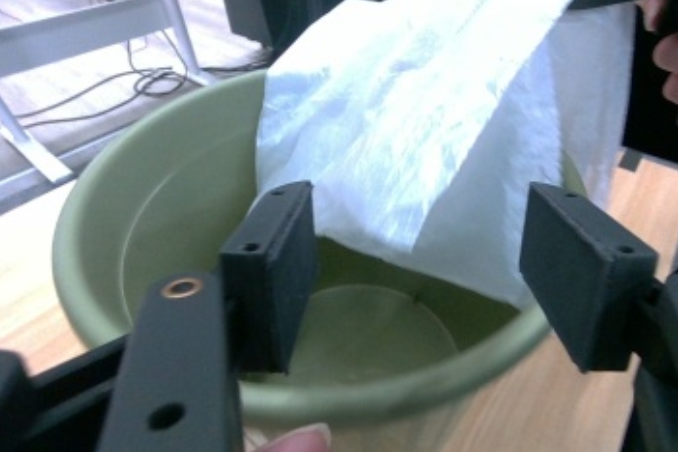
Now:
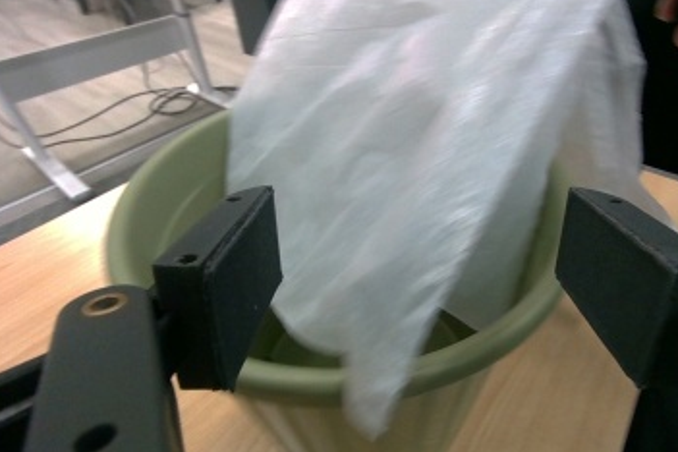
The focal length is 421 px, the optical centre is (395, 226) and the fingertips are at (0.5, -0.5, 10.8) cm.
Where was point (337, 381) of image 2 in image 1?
[334, 399]
